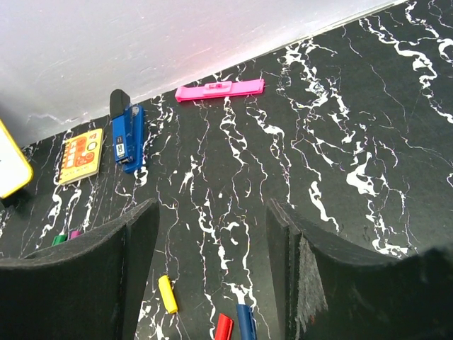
Relative to the gripper, is the yellow pen cap at column 170, row 304 positioned on the left or the right in this image?
Options: right | left
left

To bring the yellow pen cap at column 170, row 304 to the blue cap at column 248, row 326, should the robot move it toward the left or the right side of the image?
Options: left | right
right

Work out the camera-relative left/right, up/down and forward/back move that takes the red cap at column 227, row 324 to the spot where the yellow pen cap at column 170, row 304 is.
Options: 6.4 cm right, 0.6 cm up, 2.8 cm forward | 6.4 cm left, 0.6 cm up, 2.8 cm forward
6.4 cm left, 0.6 cm up, 2.8 cm forward

